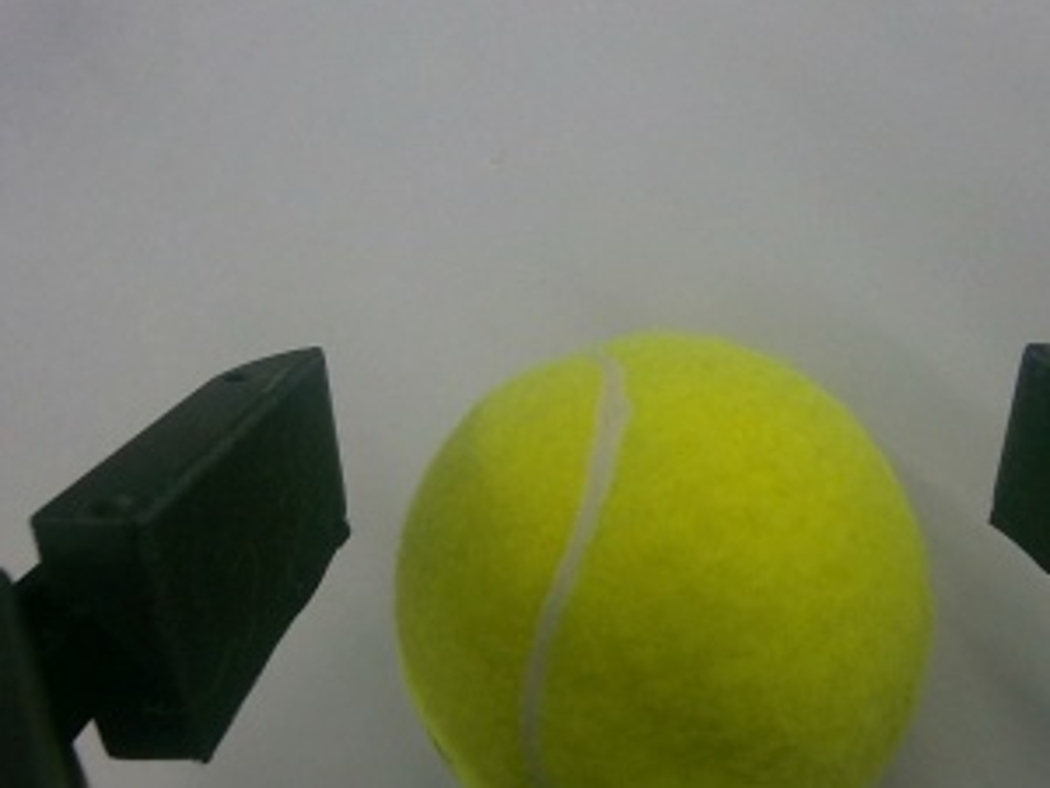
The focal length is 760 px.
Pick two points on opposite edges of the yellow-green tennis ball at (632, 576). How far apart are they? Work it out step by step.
Real size ≈ 5.9 cm
Endpoints: (400, 576), (925, 576)
Size in the image = 925 - 400 = 525 px
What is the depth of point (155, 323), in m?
0.174
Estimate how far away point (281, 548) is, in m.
0.080
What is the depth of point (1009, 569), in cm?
12.1
